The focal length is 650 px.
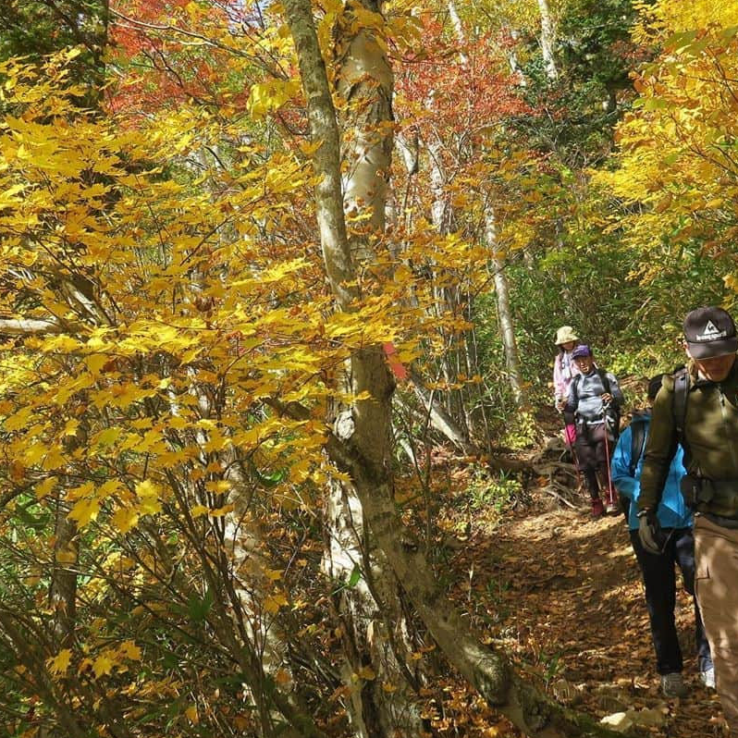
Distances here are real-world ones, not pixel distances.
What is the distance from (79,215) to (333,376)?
1.26 metres

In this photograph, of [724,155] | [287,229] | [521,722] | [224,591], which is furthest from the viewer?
[287,229]

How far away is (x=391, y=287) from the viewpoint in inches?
147

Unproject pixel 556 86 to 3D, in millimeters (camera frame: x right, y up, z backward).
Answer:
(4226, 6379, -14232)

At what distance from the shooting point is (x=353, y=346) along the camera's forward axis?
2.43 m

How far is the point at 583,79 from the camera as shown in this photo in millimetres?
15018

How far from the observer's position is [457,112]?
885 cm

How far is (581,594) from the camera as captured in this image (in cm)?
551

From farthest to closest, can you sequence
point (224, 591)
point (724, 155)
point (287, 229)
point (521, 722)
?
1. point (287, 229)
2. point (724, 155)
3. point (224, 591)
4. point (521, 722)

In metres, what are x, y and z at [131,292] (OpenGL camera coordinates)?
(-1.15, 0.37, -3.16)

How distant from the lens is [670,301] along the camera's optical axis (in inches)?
329

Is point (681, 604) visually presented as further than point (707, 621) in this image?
Yes

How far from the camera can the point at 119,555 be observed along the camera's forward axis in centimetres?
413

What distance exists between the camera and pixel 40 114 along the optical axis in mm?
3630

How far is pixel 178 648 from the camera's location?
3.57m

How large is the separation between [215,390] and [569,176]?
11501mm

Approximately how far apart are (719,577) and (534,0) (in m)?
20.4

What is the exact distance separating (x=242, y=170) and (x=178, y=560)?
4.16 meters

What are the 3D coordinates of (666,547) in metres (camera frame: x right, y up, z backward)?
(1.73, -1.03, -3.74)

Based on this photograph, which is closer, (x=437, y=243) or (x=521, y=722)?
(x=521, y=722)

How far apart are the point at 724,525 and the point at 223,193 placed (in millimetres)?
3166

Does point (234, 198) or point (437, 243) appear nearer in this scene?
point (234, 198)

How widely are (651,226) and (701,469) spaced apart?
18.4 feet
